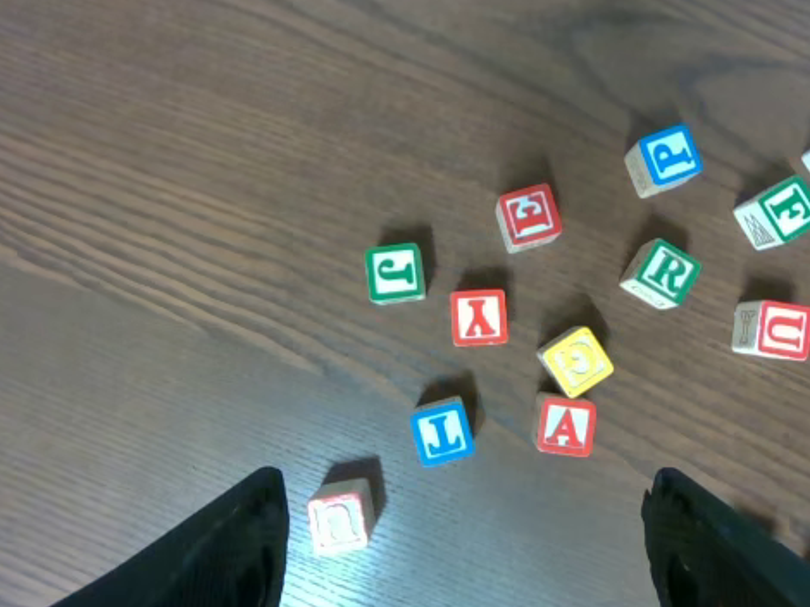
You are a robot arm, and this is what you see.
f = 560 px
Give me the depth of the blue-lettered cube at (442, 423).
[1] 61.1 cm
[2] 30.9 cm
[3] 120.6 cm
[2]
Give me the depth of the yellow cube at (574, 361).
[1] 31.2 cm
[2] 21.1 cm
[1]
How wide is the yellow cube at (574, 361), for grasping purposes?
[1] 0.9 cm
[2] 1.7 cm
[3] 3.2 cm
[3]
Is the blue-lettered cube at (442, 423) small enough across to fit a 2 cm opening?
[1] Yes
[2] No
[2]
